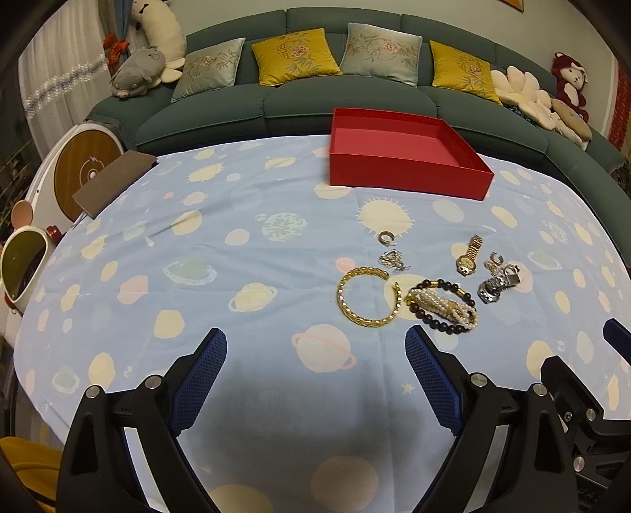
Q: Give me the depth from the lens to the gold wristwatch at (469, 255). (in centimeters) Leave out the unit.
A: 23.5
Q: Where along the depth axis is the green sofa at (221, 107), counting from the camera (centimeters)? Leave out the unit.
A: 81.9
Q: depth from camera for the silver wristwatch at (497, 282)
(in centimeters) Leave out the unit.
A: 19.5
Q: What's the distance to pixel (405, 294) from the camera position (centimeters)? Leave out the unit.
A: 21.3
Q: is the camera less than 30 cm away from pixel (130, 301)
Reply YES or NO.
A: YES
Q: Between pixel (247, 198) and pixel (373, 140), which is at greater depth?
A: pixel (373, 140)
